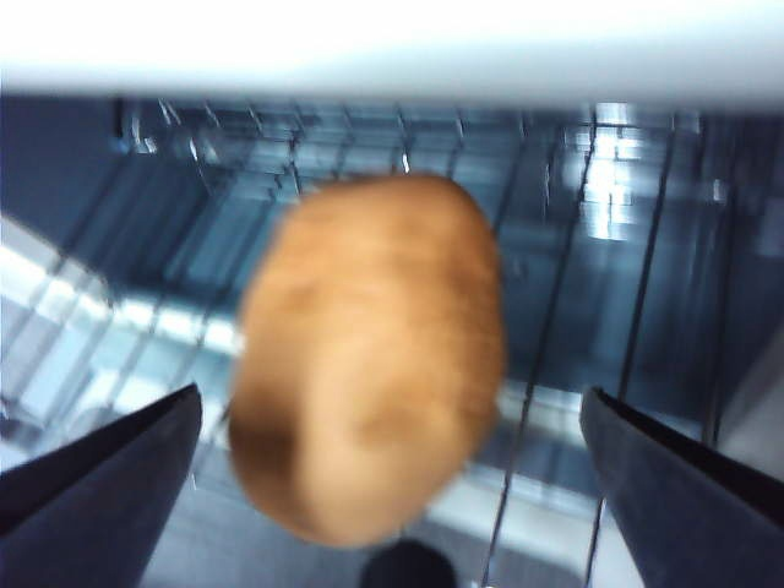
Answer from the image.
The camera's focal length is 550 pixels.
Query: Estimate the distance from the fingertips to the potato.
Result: 0.038 m
